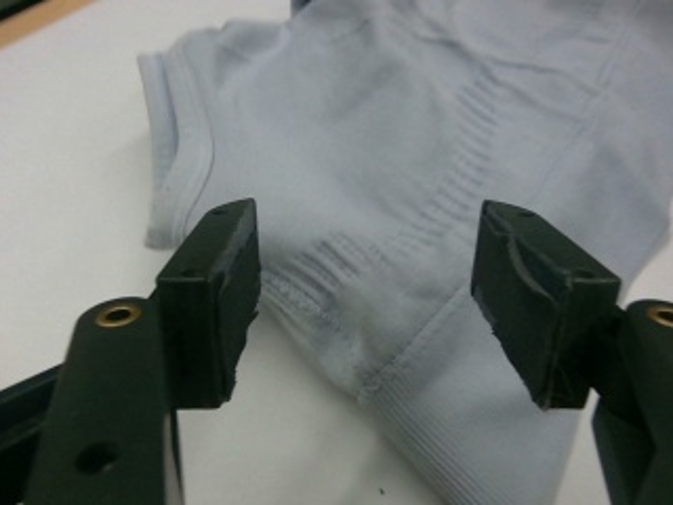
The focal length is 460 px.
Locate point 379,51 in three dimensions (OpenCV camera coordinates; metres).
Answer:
(0.023, -0.105, 0.239)

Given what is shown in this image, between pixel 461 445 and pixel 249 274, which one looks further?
pixel 461 445

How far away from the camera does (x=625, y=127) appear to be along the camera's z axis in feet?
0.741

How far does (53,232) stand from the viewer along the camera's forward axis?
0.224m

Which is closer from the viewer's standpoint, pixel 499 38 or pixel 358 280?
pixel 358 280

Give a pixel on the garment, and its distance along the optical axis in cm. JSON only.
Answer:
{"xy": [436, 137], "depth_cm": 21.7}

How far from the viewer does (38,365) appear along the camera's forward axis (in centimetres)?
17.9

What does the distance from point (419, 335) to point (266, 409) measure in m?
0.060

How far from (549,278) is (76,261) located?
20.5cm

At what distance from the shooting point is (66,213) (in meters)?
0.231

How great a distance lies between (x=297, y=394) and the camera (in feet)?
0.539

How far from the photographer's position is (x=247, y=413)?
0.161 meters

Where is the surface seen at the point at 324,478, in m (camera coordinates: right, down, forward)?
(-0.004, 0.073, 0.146)

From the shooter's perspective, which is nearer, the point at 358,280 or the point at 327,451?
the point at 327,451

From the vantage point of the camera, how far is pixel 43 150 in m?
0.266

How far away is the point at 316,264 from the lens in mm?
176

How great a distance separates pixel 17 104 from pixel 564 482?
363 mm

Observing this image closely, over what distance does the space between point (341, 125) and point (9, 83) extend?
25.8cm
